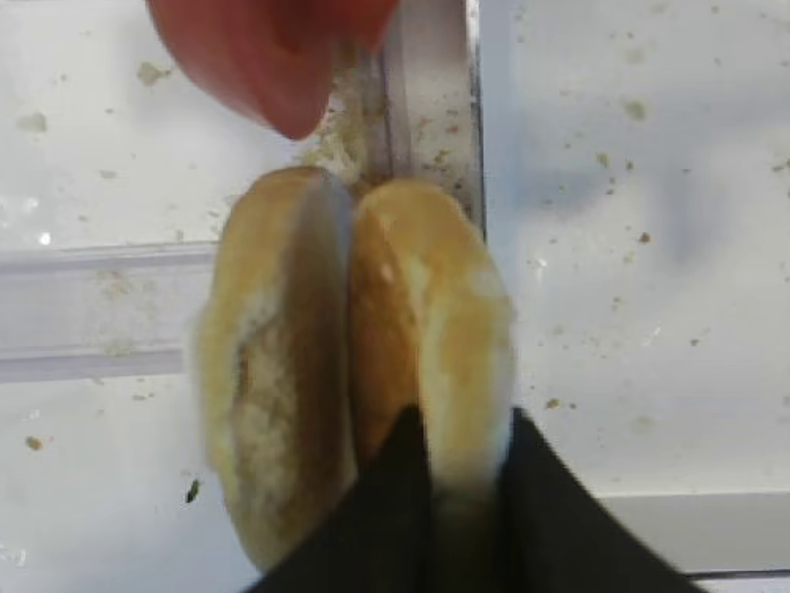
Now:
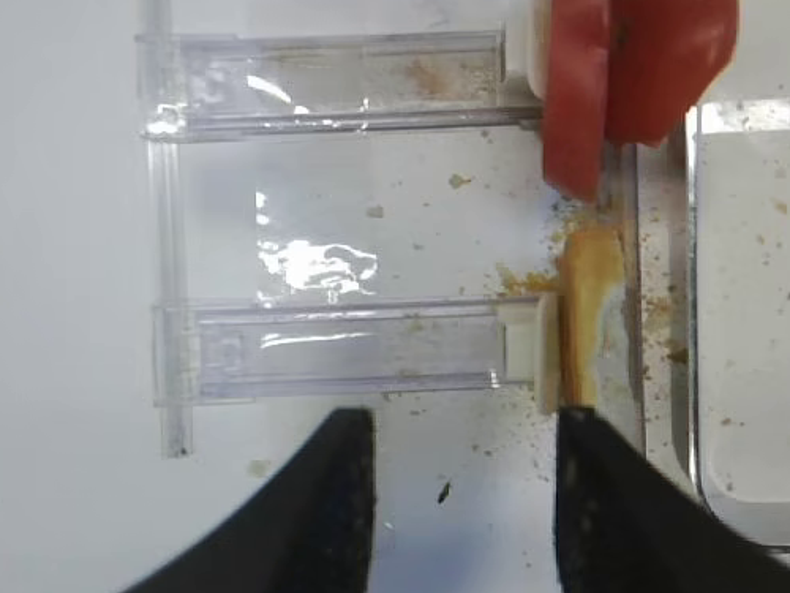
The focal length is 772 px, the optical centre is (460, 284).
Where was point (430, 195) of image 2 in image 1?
[112, 96]
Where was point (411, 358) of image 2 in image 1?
[121, 328]
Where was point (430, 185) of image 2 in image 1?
[109, 82]
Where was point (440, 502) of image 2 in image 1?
[188, 502]
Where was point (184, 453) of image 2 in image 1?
out of view
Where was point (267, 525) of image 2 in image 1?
on the gripper
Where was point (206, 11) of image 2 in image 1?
out of view
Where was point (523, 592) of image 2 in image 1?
out of view
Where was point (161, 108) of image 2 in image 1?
out of view
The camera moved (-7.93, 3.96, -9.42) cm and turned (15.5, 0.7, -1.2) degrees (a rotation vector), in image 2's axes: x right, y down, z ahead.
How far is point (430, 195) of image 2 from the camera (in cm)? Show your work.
Same point in image 1: (112, 96)
Lens distortion: small
With the camera's turn undone = (112, 96) rotated by (-15.5, -0.7, 1.2) degrees = (113, 301)
Shift in x = 113 - 430 = -317 px
Pixels from centre = 113 - 460 = -347 px
Depth = (focal length * move right - pixels from centre * move ahead) / shift = (772 * (-7.93) - (-347) * (-9.42)) / (-317) = (-6121.96 - 3268.74) / (-317) = -9390.7 / (-317) = 29.6 cm
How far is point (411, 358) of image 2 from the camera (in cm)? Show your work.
Same point in image 1: (121, 328)
Lens distortion: small
With the camera's turn undone = (121, 328) rotated by (-15.5, -0.7, 1.2) degrees = (88, 539)
Shift in x = 88 - 411 = -323 px
Pixels from centre = 88 - 460 = -372 px
Depth = (focal length * move right - pixels from centre * move ahead) / shift = (772 * (-7.93) - (-372) * (-9.42)) / (-323) = (-6121.96 - 3504.24) / (-323) = -9626.2 / (-323) = 29.8 cm
